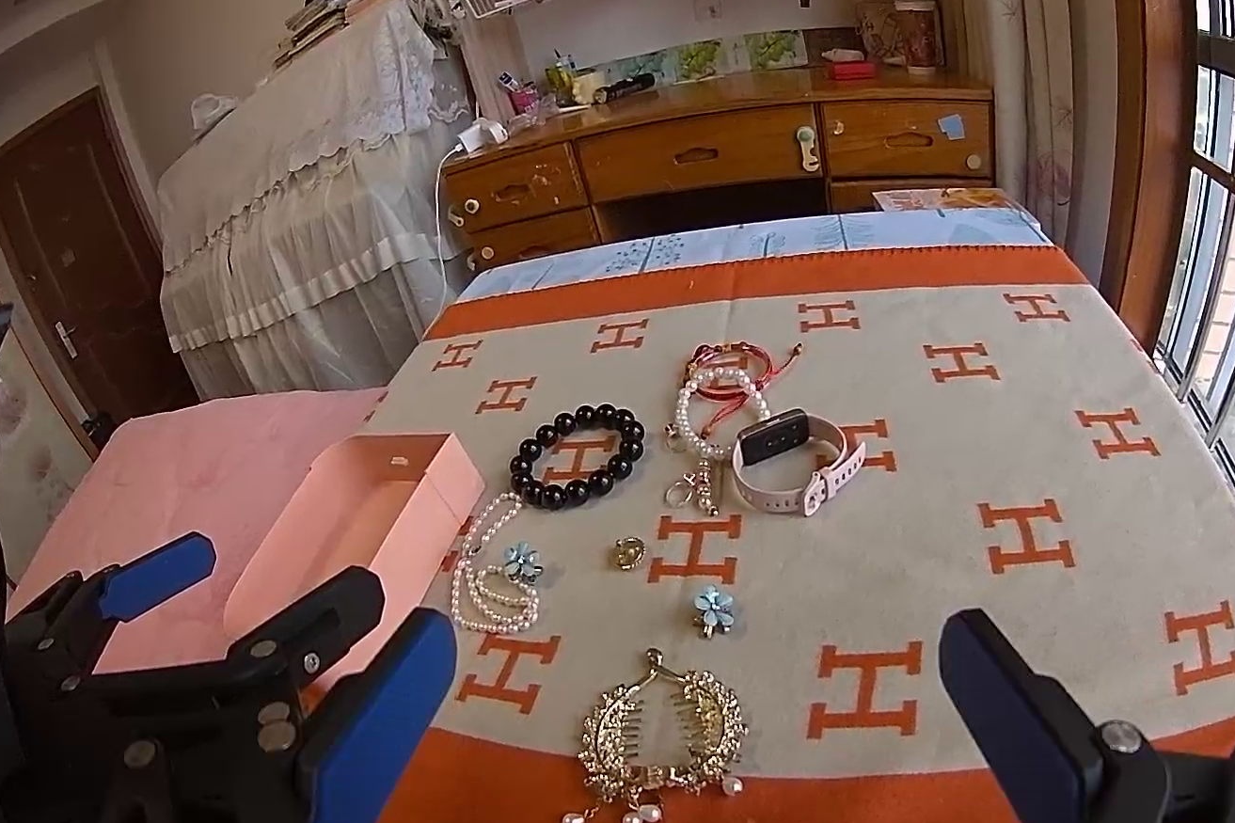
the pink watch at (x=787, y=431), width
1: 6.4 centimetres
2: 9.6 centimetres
1

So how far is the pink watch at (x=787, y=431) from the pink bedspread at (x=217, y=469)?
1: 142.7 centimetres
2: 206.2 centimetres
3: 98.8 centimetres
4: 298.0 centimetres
3

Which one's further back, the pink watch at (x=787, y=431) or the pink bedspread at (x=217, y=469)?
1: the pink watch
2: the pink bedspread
2

